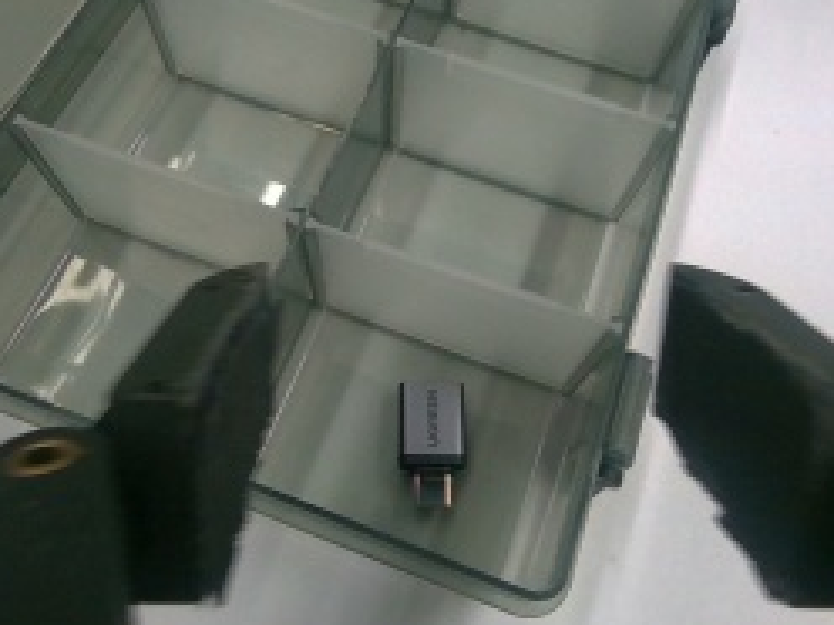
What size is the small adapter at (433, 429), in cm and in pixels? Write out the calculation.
Real span ~ 2.6 cm
Opposite edges: (433, 384), (433, 505)
Span in pixels = 505 - 384 = 121 px
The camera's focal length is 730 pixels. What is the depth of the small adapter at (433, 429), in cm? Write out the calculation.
Depth = focal length * real span / span in pixels = 730 * 2.6 / 121 = 15.7 cm
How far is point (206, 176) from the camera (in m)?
0.189
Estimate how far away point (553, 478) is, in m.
0.163
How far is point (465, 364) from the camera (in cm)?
17.2
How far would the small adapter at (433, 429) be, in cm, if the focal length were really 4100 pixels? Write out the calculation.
Depth = focal length * real span / span in pixels = 4100 * 2.6 / 121 = 88.1 cm
